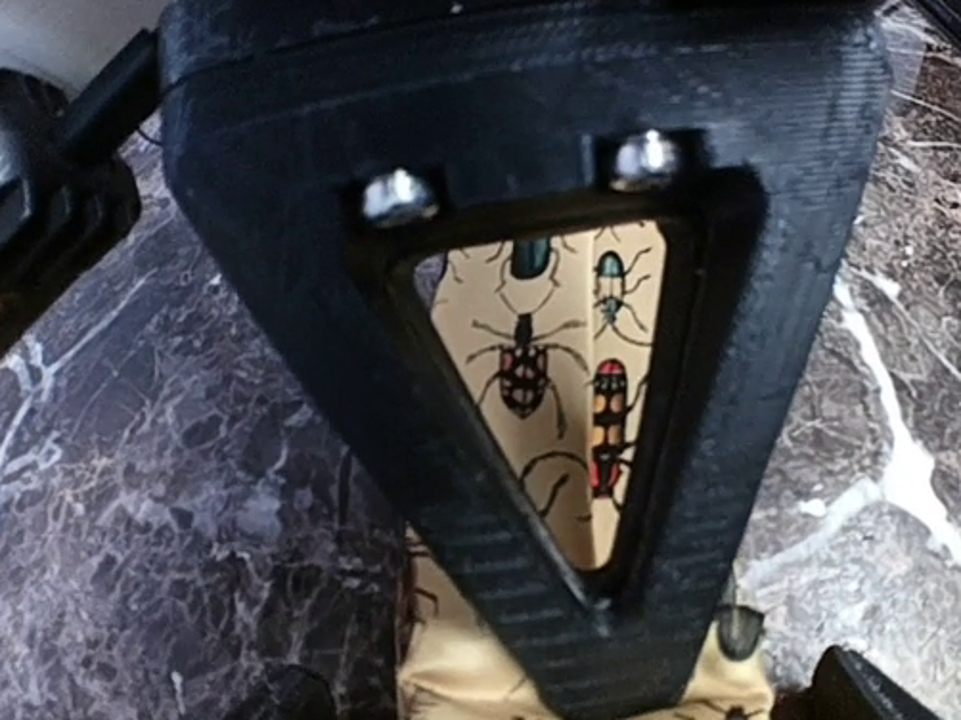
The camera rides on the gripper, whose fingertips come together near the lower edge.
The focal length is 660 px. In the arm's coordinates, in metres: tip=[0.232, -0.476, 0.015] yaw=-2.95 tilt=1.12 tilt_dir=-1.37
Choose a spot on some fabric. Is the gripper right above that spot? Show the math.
Fabric: at (456, 713)
Spot straight below the gripper: (573, 701)
Gap right in the picture: about -0.016 m
Gap up in the picture: about -0.004 m
Picture right, in the arm's axes = (cos(yaw), sin(yaw)) = (cos(-2.95), sin(-2.95)) = (-0.982, -0.190)
Picture up, in the arm's axes = (-sin(yaw), cos(yaw)) = (0.190, -0.982)
Move = gap right * picture right + gap up * picture up = -0.016 * (-0.982, -0.190) + (-0.004) * (0.190, -0.982) = (0.015, 0.007) m
Target = tip + move = (0.232, -0.476) + (0.015, 0.007) = (0.247, -0.469) m
Length of the move = sqrt(0.015^2 + 0.007^2) = 0.017 m
Lined up (within 0.02 m)? 0.017 < 0.02, so yes
